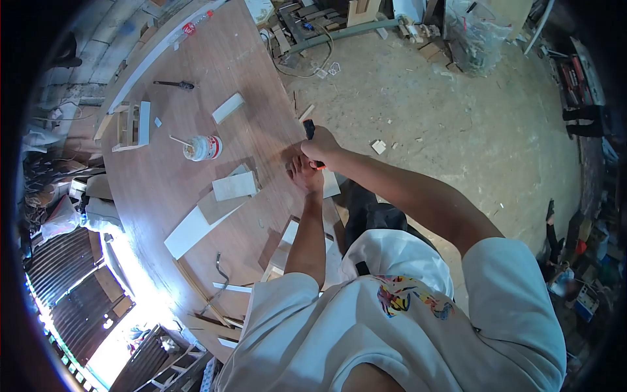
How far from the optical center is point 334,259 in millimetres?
667

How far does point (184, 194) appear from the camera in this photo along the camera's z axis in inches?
26.31

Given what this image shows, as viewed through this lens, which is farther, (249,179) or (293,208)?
(293,208)

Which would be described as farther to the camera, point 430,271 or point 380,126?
point 380,126

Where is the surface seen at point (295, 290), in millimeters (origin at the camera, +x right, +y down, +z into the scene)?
(-45, 136, 289)

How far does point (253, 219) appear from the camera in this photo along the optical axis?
26.17 inches

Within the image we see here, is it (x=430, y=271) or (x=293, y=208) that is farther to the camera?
(x=293, y=208)

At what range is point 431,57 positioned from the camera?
1065 mm

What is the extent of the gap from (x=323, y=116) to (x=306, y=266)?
1134mm

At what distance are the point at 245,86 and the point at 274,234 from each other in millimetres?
512

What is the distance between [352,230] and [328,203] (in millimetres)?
130

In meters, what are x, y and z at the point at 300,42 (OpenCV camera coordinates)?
(-0.173, -1.142, 1.092)

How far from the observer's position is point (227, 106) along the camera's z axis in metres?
0.56

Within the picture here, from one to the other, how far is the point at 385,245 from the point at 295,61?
1.35 meters

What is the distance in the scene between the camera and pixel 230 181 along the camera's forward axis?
57.6cm

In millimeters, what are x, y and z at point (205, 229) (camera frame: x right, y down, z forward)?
(-449, 101, 660)

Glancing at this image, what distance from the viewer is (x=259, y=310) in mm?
259

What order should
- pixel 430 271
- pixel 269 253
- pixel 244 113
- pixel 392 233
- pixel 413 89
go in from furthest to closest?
1. pixel 413 89
2. pixel 269 253
3. pixel 244 113
4. pixel 392 233
5. pixel 430 271

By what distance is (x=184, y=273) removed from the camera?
0.76 meters

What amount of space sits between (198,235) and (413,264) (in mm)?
749

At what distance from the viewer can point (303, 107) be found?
1251 millimetres

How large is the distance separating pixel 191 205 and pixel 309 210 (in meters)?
0.51

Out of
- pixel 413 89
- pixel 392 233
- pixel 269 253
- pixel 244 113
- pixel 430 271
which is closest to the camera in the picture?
pixel 430 271
